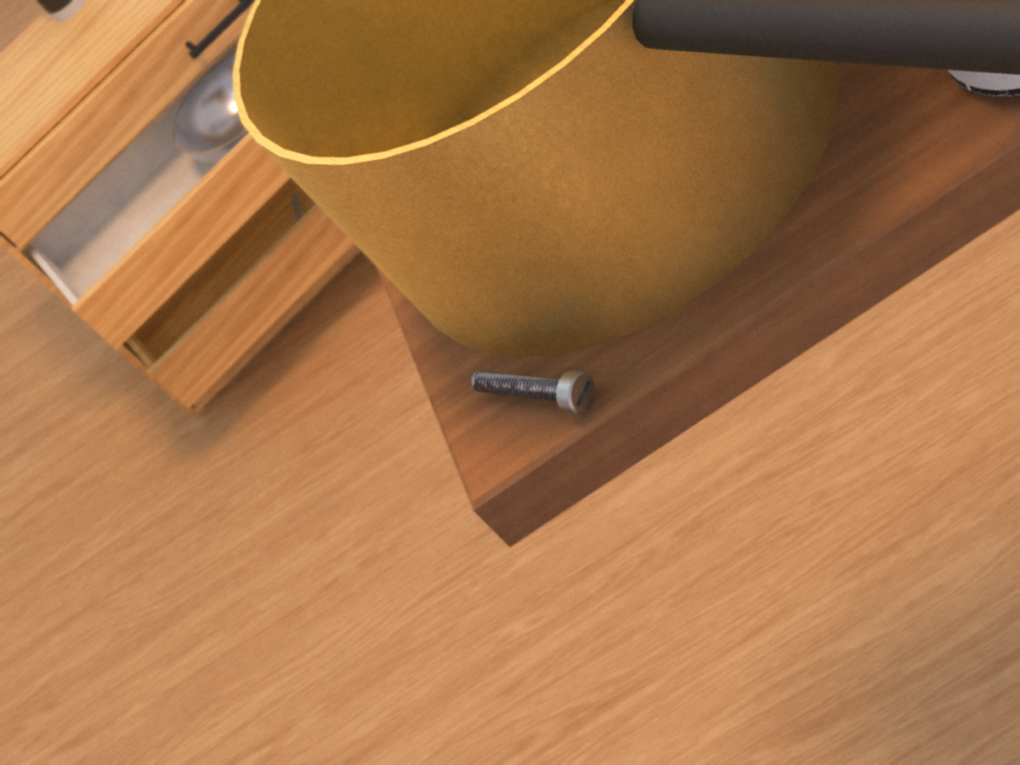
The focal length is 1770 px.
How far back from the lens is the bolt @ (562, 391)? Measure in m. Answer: 0.6 metres
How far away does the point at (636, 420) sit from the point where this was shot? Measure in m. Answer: 0.6 metres
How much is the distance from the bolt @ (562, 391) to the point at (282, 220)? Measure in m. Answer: 1.8 metres
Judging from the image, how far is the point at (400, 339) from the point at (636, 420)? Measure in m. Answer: 1.7 metres
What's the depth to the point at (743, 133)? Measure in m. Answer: 0.6 metres
